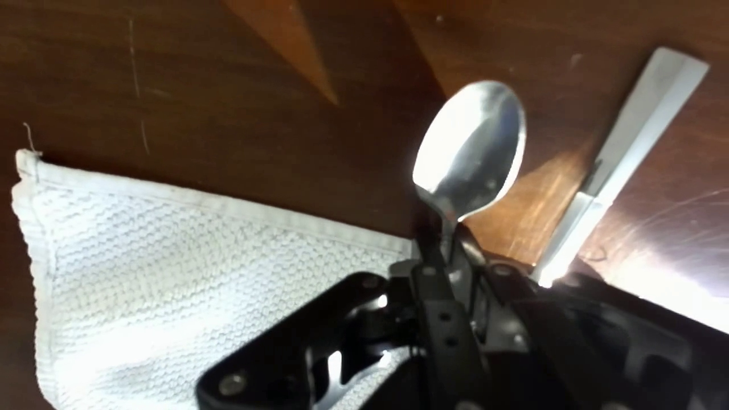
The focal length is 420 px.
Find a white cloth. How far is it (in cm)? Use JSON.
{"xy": [188, 273], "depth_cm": 18.3}
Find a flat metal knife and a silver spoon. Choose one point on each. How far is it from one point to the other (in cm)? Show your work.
Flat metal knife: at (644, 122), depth ≈ 13.9 cm
Silver spoon: at (472, 147), depth ≈ 14.1 cm
Difference across the image ≈ 5.7 cm
Depth difference = 14.1 − 13.9 = 0.2 cm
Distance = √(difference across the image² + depth difference²) = √(5.7² + 0.2²) = 5.7 cm
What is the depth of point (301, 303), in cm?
19.3
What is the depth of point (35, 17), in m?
0.134
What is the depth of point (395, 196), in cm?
16.3
